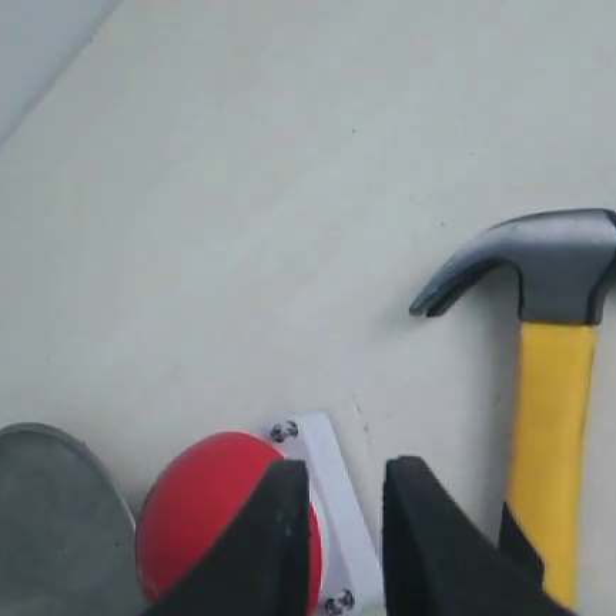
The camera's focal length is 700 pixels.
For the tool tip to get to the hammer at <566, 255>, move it 0.077 meters to the right, 0.009 meters up and 0.129 meters forward.
